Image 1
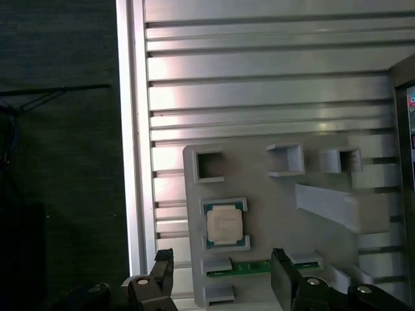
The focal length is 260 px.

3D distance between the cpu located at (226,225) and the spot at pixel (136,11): 30.4 centimeters.
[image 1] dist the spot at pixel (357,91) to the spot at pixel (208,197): 24.5 centimeters.
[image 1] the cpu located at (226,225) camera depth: 31.5 centimeters.
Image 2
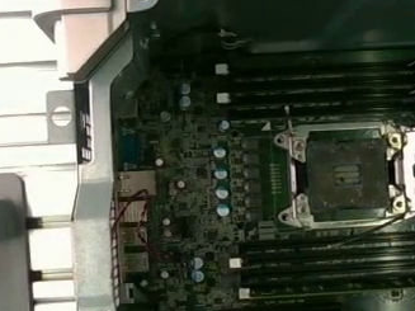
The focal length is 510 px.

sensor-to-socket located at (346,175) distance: 36.5 centimeters.
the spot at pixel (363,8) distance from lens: 28.5 centimeters.
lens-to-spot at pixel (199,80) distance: 36.6 centimeters.
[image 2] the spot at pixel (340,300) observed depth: 35.9 centimeters.
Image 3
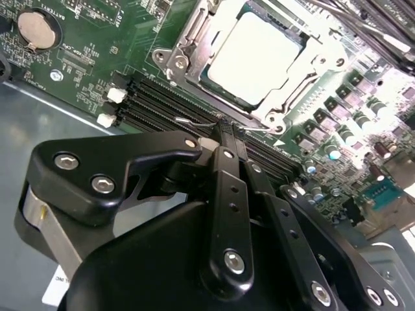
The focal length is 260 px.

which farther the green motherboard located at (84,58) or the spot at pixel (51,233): The green motherboard located at (84,58).
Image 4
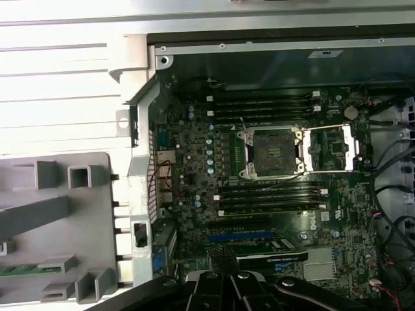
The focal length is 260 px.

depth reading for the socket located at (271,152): 36.3 centimeters.
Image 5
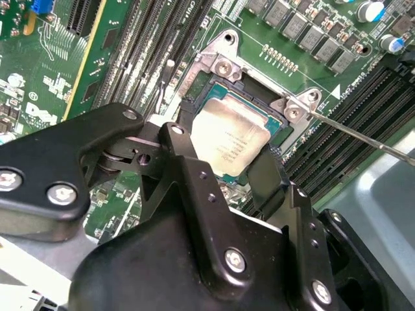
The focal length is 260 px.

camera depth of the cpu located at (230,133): 14.8 centimeters.
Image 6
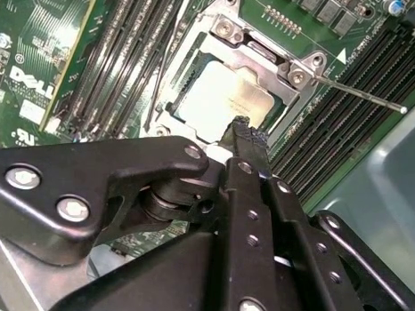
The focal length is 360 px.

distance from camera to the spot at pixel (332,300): 7.3 centimeters.
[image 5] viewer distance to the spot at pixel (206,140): 15.1 centimeters.
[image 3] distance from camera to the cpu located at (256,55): 14.6 centimeters.
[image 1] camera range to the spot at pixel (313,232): 33.3 centimeters.
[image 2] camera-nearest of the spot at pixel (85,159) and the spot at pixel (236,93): The spot at pixel (85,159).
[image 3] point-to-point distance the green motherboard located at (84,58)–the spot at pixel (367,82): 17.4 centimeters.
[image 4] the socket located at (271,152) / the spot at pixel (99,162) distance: 25.0 centimeters.
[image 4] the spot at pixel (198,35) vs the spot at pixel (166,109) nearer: The spot at pixel (198,35).
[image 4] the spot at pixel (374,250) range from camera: 36.4 centimeters.
